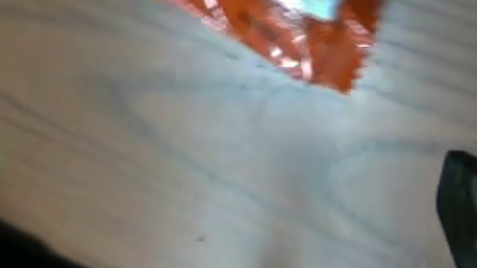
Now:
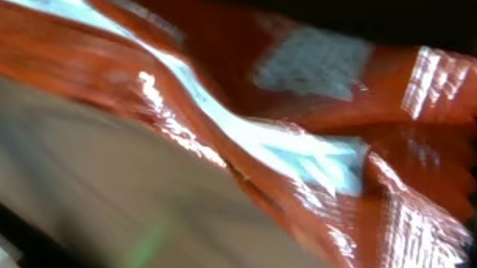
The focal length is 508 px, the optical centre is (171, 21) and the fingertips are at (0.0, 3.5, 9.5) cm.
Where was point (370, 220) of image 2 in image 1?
[333, 39]
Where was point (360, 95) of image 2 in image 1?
out of view
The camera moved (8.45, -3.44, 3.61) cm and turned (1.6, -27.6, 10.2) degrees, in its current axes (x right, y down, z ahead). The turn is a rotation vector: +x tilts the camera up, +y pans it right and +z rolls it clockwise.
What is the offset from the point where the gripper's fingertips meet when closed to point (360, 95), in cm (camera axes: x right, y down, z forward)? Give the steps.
In image 1: out of view, so can't triangulate
Estimated depth: about 8.6 cm
Right of the camera = (x - centre x) * depth / focal length = (360 - 171) * 8.6 / 508 = 3.2 cm
Down from the camera = (y - centre y) * depth / focal length = (95 - 21) * 8.6 / 508 = 1.3 cm
From the fingertips = (right, down, depth) - fingertips = (3.2, 1.3, 8.6) - (0.0, 3.5, 9.5) = (3.2, -2.2, -0.9) cm
Between the fingers? no
